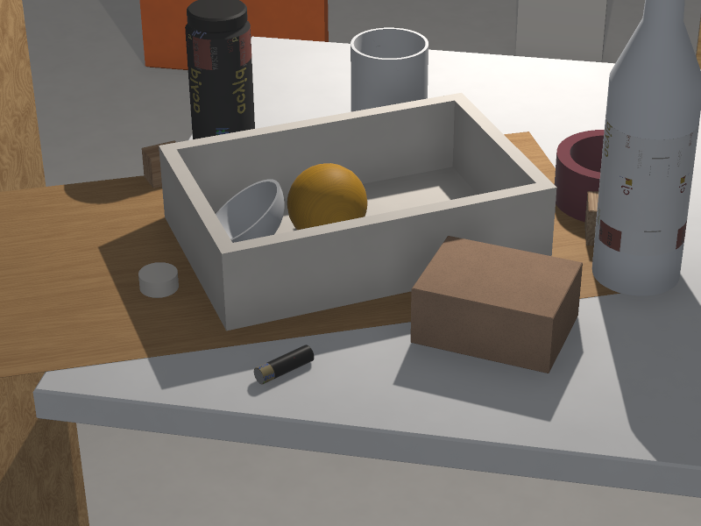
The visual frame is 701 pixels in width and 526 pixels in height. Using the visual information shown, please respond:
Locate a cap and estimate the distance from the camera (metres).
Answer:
(159, 280), 1.316 metres

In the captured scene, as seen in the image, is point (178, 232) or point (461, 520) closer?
point (178, 232)

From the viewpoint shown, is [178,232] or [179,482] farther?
[179,482]

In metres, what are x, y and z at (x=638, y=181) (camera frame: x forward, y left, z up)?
(1.261, -0.235, 0.067)

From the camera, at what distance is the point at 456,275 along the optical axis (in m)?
1.248

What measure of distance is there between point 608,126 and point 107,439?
1.413 meters

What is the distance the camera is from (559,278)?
1.243 meters

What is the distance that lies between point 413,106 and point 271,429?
1.338 ft

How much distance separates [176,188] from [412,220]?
219 millimetres

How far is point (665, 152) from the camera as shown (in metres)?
1.244

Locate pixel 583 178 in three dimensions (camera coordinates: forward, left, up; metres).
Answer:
(1.402, -0.212, 0.077)

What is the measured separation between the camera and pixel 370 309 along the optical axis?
4.273ft

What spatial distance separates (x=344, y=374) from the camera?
1.225 metres

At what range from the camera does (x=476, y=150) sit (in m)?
1.445

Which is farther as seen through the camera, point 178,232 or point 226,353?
point 178,232

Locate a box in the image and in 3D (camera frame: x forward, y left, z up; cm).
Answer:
(496, 303), at (121.3, -11.5, -3.2)

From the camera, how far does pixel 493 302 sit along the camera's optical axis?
121.4 cm

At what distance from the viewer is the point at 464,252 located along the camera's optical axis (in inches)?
50.34

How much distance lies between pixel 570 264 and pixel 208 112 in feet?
1.396
